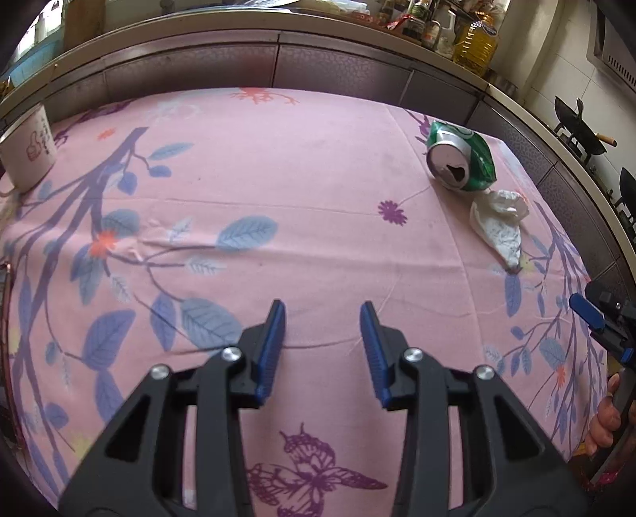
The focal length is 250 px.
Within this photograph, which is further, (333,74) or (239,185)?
(333,74)

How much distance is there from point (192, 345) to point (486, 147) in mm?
347

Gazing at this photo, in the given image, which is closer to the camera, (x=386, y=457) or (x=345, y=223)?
(x=386, y=457)

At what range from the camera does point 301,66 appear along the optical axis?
1.412 ft

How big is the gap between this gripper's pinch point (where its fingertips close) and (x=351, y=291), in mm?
26

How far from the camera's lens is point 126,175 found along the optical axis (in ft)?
0.52

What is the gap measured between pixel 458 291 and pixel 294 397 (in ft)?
0.45

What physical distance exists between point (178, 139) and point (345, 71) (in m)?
0.47

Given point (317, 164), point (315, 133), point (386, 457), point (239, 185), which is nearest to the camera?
point (386, 457)

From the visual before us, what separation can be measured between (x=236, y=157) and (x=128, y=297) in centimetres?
14.3

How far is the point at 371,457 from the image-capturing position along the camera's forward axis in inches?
3.72

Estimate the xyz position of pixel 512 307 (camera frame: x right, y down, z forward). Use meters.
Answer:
(0.169, 0.049, 0.167)

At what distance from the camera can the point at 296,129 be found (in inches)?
9.46

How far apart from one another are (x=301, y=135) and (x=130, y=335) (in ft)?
0.76

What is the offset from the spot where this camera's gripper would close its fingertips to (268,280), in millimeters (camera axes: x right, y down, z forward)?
(-31, -19, 8)

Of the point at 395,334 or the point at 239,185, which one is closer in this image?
the point at 395,334

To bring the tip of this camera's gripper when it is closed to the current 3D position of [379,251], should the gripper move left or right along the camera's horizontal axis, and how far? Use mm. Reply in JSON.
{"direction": "right", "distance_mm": 39}

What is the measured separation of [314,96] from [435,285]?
0.32 m

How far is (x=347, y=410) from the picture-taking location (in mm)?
108

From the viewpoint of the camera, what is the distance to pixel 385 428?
4.14 inches

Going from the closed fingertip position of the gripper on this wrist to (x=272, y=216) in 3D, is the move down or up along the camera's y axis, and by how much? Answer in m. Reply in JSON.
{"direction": "up", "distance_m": 0.059}

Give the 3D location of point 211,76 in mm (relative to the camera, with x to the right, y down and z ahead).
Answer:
(-227, -359, 369)

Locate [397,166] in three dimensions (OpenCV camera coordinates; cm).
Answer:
(7.7, -8.9, 23.6)

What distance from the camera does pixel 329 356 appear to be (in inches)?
4.82

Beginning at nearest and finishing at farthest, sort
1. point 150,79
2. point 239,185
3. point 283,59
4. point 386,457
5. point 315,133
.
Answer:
1. point 386,457
2. point 239,185
3. point 315,133
4. point 150,79
5. point 283,59

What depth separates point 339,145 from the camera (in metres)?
0.24

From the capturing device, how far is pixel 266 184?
18.1 centimetres
